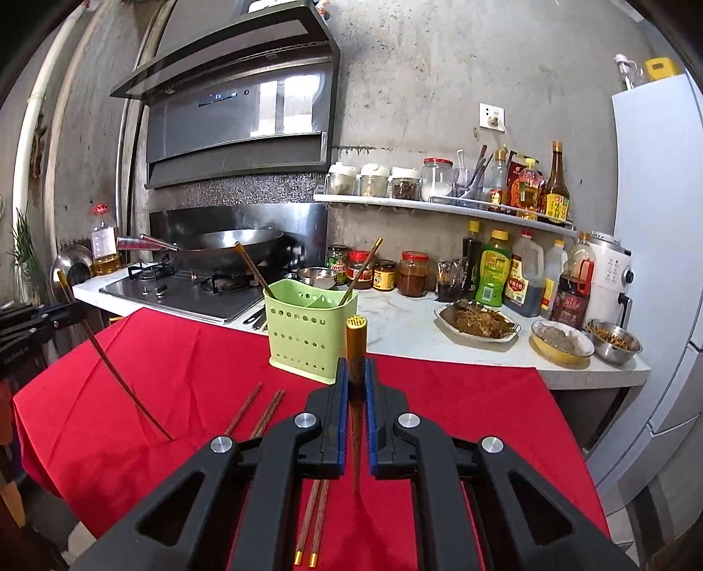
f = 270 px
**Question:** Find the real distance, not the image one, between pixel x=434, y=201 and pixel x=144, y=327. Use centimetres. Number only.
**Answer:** 81.3

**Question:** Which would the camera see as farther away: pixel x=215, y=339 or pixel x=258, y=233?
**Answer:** pixel x=258, y=233

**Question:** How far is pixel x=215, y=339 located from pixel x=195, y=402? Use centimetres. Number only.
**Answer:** 19.0

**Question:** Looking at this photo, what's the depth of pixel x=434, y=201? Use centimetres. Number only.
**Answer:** 67.5

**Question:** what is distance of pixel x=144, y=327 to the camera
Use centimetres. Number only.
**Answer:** 50.8

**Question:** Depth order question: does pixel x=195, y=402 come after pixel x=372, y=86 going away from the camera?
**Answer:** no

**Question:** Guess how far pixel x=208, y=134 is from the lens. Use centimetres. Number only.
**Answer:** 76.6

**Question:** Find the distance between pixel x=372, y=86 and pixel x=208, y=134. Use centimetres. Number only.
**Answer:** 61.9

